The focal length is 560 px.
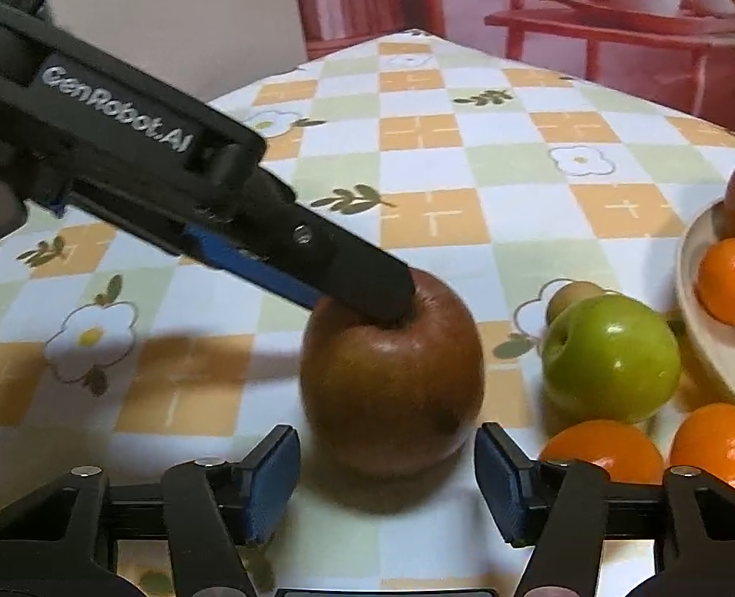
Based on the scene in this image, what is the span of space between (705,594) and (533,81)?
0.464 meters

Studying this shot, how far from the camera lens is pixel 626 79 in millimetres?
791

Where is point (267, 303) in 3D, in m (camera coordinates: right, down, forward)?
(-0.046, 0.002, 0.261)

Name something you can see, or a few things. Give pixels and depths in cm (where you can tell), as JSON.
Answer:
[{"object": "small tan fruit", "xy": [572, 296]}, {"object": "green apple", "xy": [611, 357], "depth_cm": 16.4}]

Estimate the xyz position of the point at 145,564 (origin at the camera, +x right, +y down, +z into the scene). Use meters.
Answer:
(-0.075, 0.088, 0.163)

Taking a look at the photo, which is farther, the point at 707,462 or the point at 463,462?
the point at 463,462

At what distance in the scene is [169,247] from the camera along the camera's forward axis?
7.67 inches

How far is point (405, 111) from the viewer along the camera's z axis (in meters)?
0.411

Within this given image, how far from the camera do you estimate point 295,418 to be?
0.209m

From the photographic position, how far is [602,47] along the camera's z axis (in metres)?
0.762

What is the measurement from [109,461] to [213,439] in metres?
0.045

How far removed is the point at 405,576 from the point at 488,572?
0.083 ft

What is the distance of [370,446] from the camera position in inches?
6.17

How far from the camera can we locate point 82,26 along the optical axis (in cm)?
106.7

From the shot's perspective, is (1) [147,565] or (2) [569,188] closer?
(1) [147,565]

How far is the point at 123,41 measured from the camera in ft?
3.603

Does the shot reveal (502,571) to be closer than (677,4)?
Yes

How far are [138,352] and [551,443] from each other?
0.607 ft
